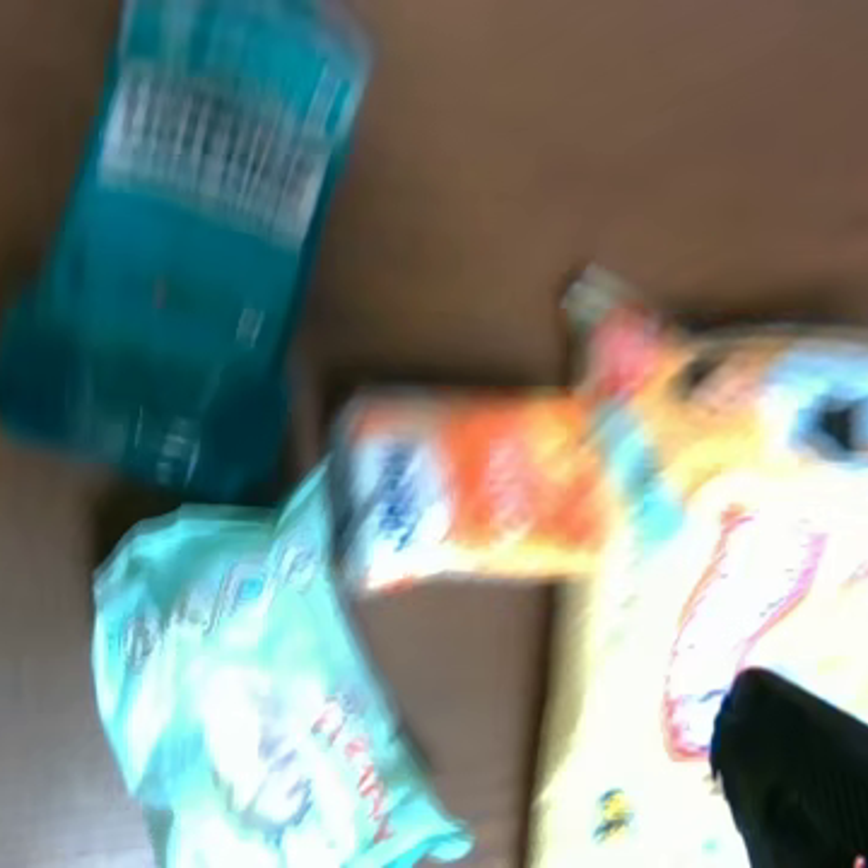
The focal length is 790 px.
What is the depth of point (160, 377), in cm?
19.5
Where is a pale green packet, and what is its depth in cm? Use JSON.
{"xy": [273, 775], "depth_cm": 19.3}
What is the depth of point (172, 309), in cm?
19.6
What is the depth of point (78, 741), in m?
0.214
